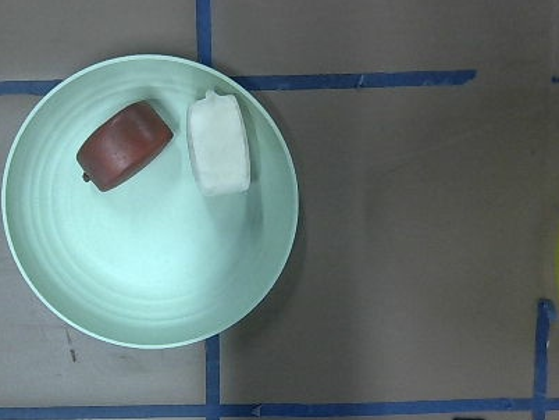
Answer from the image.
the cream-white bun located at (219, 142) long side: 0.07 m
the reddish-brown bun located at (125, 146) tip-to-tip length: 0.06 m
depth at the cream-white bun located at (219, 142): 0.41 m
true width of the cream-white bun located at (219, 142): 0.04 m
